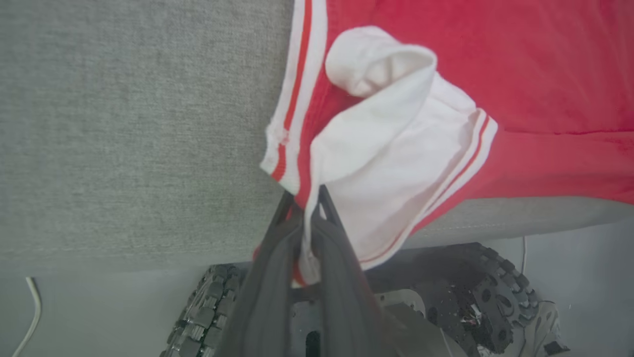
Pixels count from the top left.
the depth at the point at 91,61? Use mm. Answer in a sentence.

In this image, the depth of the point at 91,61 is roughly 99 mm.

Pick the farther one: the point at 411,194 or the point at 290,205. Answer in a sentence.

Of the point at 411,194 and the point at 290,205, the more remote from the camera is the point at 411,194.

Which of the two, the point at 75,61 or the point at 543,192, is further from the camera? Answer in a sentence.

Of the two, the point at 75,61 and the point at 543,192, the farther is the point at 543,192.

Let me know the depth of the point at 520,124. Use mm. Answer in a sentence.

Looking through the camera, the point at 520,124 is about 178 mm away.

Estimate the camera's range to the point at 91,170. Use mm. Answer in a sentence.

The picture puts the point at 91,170 at a depth of 106 mm.

